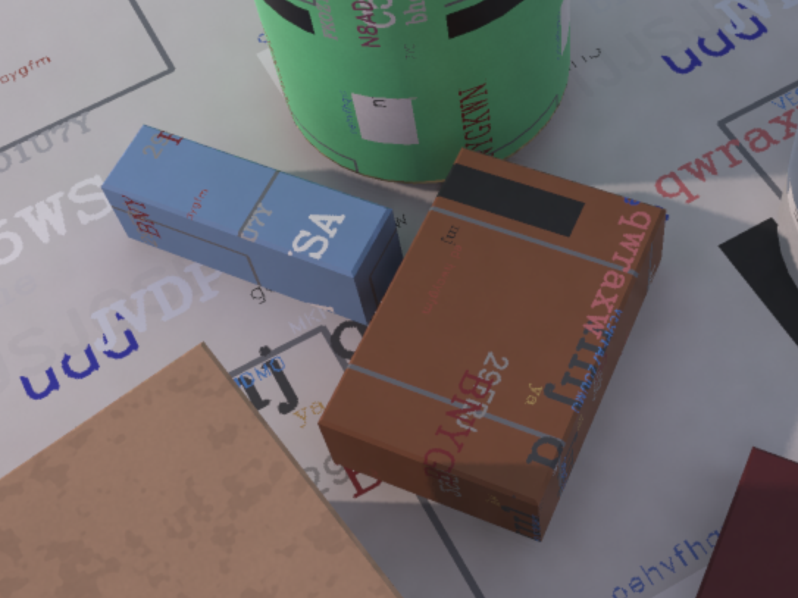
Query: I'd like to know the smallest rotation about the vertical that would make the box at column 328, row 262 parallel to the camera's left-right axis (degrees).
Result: approx. 26°
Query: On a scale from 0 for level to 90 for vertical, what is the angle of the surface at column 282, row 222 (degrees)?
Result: approx. 0°
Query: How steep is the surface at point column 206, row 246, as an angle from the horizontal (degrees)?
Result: approx. 90°
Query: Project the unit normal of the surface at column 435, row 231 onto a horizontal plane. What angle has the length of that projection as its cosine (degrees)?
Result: approx. 90°
